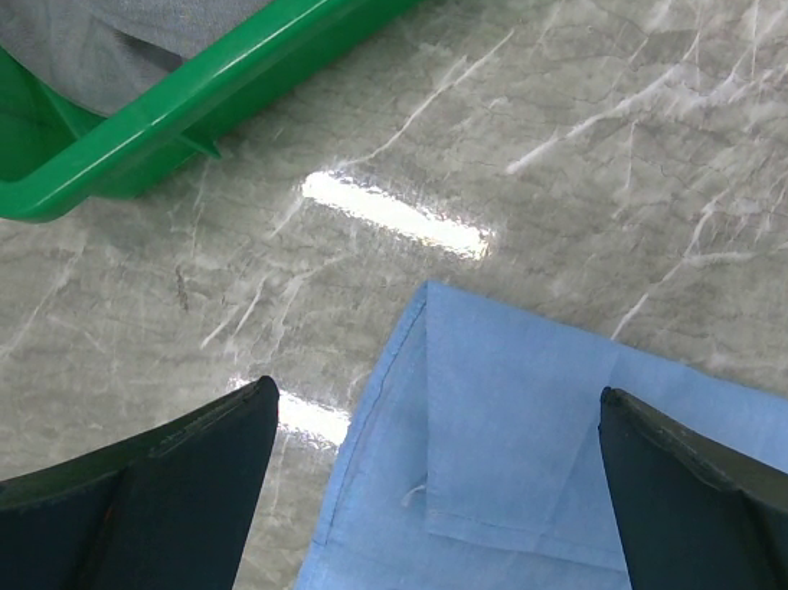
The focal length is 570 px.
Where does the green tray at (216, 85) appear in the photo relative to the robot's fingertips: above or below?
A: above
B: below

A: above

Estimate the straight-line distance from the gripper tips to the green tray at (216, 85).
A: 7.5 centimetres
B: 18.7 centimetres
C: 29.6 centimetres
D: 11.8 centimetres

D: 11.8 centimetres

